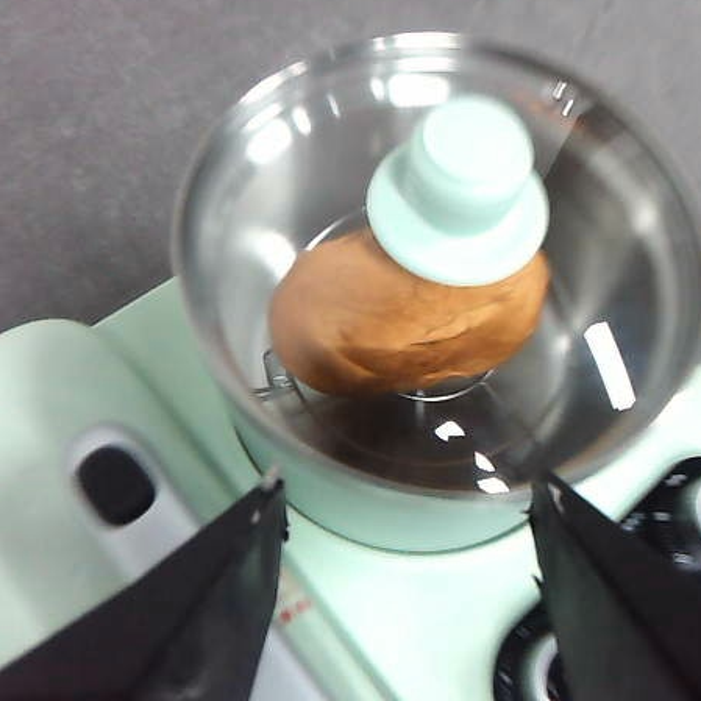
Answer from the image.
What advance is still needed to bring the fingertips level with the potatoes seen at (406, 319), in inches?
3.1 inches.
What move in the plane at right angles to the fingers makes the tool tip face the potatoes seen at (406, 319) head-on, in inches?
0.1 inches to the left, 0.2 inches up.
